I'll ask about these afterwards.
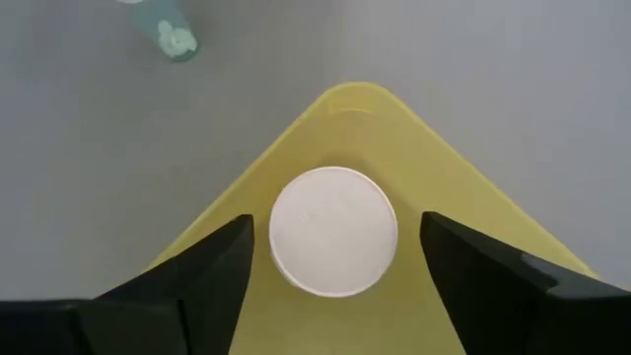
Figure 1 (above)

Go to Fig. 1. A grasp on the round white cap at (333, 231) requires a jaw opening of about 46 mm.
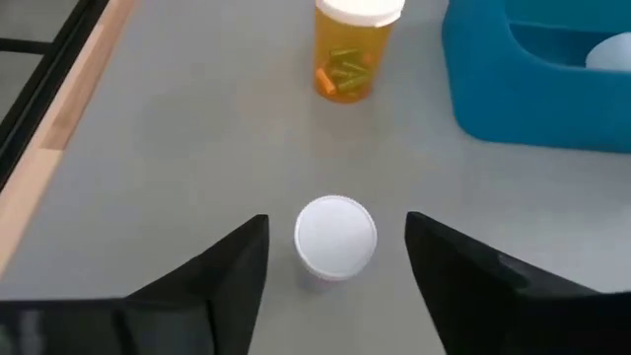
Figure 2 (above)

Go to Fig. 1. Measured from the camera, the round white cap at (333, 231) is 115 mm away.
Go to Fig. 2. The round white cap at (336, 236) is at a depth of 97 mm.
